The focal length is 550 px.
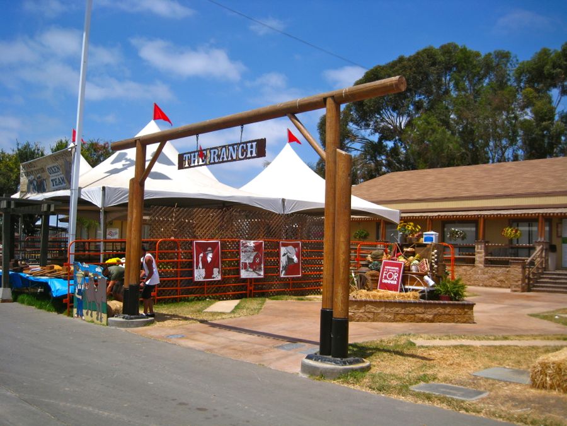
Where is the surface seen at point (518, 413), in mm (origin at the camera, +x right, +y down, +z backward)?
(2410, 2058, -5605)

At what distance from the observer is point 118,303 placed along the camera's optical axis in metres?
11.8

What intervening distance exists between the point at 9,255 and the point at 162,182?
4714 millimetres

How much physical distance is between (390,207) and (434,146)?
14.4 metres

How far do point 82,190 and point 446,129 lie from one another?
32.4m

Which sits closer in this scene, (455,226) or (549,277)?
(549,277)

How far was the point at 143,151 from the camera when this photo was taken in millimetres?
11203

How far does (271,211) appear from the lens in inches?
701

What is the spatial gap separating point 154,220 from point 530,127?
3223 centimetres

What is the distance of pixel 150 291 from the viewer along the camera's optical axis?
37.2 ft

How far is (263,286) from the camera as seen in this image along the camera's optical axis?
15.8 m

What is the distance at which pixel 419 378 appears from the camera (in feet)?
22.7

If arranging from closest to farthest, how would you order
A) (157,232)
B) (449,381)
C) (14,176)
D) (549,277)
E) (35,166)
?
(449,381) < (157,232) < (35,166) < (549,277) < (14,176)

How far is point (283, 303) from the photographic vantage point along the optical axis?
1447 cm

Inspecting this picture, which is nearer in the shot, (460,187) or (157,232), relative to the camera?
(157,232)

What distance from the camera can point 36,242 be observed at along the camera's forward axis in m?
21.7

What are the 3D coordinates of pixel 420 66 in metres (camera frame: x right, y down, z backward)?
(11.50, -12.27, -45.81)

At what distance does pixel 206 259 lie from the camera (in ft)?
46.6

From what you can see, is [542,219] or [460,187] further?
[460,187]

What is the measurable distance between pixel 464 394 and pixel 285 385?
208 centimetres

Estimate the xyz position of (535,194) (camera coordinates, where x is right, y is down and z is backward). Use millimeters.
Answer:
(10293, -745, -22266)

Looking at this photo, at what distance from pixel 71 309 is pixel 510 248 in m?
17.8

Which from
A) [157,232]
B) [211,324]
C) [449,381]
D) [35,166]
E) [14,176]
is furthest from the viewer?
[14,176]
